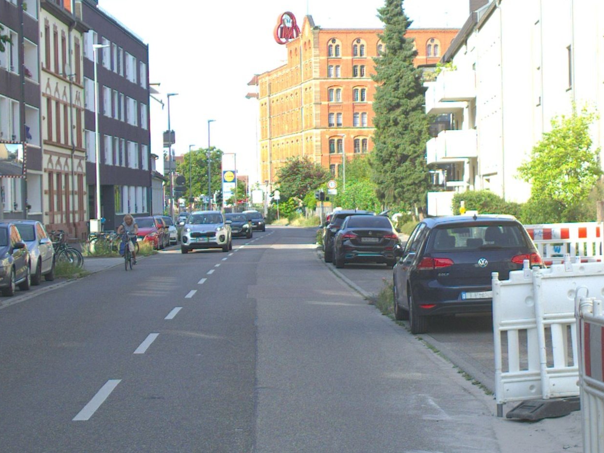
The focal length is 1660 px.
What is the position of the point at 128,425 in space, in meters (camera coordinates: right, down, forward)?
(-1.26, 1.43, 12.01)

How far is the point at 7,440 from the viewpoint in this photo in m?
11.4

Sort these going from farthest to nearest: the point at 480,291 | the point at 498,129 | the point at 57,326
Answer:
1. the point at 498,129
2. the point at 57,326
3. the point at 480,291

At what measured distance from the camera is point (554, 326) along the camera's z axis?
12.4 metres

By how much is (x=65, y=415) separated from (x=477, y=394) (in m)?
3.53

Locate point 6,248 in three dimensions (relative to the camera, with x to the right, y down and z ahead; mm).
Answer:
(-5730, 421, 32141)

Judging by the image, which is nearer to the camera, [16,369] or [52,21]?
[16,369]

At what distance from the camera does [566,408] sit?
1194 centimetres

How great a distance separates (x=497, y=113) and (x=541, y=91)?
9525 millimetres

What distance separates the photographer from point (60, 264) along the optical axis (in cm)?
3859

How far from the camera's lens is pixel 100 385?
1487 cm

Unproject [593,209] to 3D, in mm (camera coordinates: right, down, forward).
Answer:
(7200, -407, 41310)

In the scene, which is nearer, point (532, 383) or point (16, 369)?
point (532, 383)

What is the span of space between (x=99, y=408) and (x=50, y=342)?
6970 millimetres

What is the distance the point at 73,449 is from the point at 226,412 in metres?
2.06

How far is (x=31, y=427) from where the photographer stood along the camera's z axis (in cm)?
1198

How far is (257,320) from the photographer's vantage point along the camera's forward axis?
23434 millimetres

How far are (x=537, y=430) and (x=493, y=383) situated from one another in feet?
9.46

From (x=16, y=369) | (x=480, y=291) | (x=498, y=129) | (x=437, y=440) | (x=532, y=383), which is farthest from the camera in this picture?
(x=498, y=129)

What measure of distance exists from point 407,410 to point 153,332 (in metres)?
8.70

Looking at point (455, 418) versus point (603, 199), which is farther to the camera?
point (603, 199)

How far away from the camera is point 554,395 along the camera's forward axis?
1246 centimetres

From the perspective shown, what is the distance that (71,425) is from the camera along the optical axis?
12088 mm
